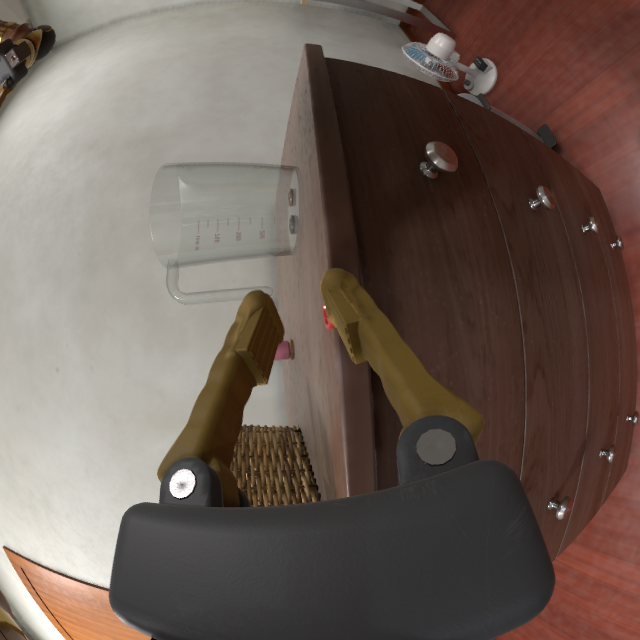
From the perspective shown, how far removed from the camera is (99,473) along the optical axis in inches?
17.30

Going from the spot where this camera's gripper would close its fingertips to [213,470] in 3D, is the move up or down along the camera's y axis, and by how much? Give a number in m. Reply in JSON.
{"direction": "down", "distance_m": 0.049}

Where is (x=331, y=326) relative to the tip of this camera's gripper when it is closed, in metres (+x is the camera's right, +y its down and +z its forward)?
(0.016, 0.011, 0.026)

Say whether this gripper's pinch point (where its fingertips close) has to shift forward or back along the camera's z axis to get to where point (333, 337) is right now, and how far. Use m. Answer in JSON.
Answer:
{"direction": "forward", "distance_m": 0.033}

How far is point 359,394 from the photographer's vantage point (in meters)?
0.163

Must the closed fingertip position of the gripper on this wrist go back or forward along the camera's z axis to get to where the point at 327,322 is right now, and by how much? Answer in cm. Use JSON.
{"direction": "forward", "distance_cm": 3.5}

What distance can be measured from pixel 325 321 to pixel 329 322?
11 mm

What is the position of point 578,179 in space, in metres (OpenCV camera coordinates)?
(0.565, -0.307, 0.345)

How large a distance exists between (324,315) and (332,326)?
1.5cm

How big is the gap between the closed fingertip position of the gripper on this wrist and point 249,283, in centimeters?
48.4

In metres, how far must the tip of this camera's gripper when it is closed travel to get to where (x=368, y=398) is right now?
0.075

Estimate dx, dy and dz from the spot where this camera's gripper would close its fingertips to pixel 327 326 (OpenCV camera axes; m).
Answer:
(0.014, 0.011, 0.031)

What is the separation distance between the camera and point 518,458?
20.2cm

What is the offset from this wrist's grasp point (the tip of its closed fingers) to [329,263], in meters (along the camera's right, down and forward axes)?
(0.015, -0.029, 0.036)

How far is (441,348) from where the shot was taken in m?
0.194

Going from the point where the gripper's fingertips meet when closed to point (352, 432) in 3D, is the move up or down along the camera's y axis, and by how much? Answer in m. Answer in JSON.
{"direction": "down", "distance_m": 0.077}

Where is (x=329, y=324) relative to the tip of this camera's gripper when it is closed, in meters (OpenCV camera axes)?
(0.015, 0.010, 0.026)

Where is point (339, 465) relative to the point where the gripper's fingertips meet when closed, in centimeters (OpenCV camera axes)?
(2.3, 10.6, 3.2)

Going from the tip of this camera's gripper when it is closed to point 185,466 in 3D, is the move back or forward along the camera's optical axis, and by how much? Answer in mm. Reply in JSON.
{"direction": "back", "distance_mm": 74}
